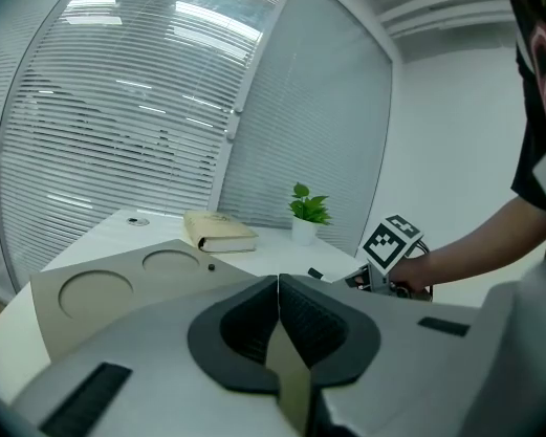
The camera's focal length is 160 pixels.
Give me the depth of pixel 379,131. Use cm. Answer: 95
Range to pixel 289,267? Use cm. Answer: 40
Estimate the distance that separates pixel 289,267 and pixel 268,153. Use cm. Answer: 46
Tell me the distance between the camera and pixel 199,85. Use cm. Answer: 42
